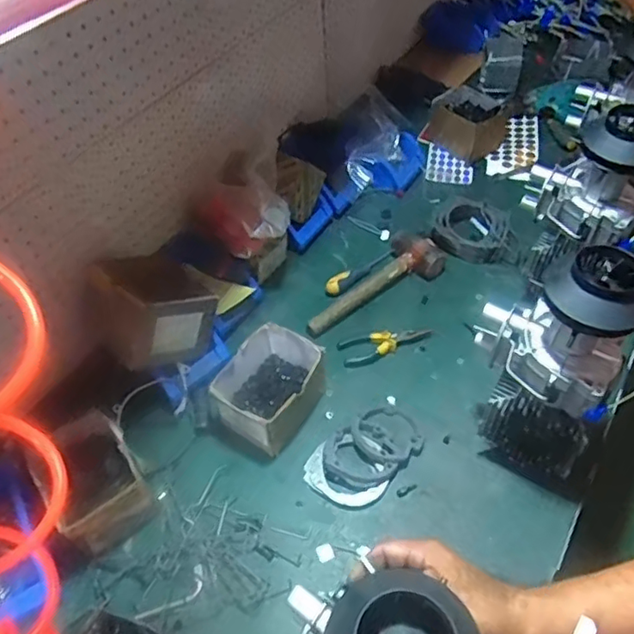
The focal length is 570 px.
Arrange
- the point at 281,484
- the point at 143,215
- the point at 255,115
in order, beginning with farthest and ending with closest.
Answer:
the point at 255,115 > the point at 143,215 > the point at 281,484

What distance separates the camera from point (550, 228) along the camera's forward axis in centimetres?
85.2

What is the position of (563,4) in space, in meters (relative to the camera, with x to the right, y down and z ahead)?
(0.673, -0.854, 1.565)

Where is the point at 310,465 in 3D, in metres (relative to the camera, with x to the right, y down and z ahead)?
(-0.009, 0.207, 0.800)

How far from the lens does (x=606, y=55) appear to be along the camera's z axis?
4.446 feet

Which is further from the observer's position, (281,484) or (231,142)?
(231,142)

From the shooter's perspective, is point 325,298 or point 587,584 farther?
point 325,298

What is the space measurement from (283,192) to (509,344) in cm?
48.6

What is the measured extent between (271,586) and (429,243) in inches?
24.03

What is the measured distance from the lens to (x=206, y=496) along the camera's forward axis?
78.4cm

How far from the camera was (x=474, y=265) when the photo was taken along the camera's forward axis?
1.05m

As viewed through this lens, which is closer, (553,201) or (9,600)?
(9,600)

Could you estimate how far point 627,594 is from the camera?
404mm

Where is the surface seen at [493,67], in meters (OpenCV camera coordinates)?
(0.412, -0.583, 1.336)

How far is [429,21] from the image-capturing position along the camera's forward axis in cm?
147.3

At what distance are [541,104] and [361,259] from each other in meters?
0.62

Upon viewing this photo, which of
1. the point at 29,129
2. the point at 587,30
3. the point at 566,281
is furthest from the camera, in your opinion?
the point at 587,30

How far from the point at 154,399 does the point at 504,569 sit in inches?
21.58

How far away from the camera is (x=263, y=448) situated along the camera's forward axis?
816 mm

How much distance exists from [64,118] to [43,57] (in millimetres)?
74

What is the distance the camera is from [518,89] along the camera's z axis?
1.33 m

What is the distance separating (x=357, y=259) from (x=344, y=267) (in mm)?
34

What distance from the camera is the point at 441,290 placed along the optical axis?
101.4cm
